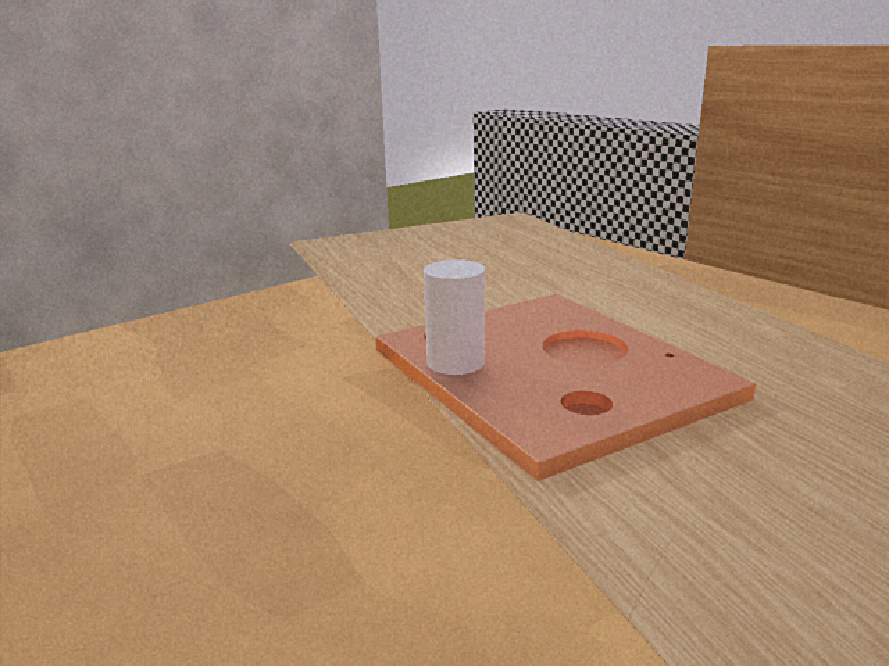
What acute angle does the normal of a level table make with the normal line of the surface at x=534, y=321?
about 0 deg
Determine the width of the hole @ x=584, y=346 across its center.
about 5 cm
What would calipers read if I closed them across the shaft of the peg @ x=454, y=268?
about 3 cm
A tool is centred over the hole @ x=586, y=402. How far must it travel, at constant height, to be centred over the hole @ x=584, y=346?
about 7 cm
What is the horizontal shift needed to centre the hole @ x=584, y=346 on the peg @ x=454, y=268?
about 7 cm
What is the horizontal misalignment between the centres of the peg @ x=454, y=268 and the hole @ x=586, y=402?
about 8 cm
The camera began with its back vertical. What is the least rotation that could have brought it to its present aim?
about 23 deg
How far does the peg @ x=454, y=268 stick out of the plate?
about 5 cm
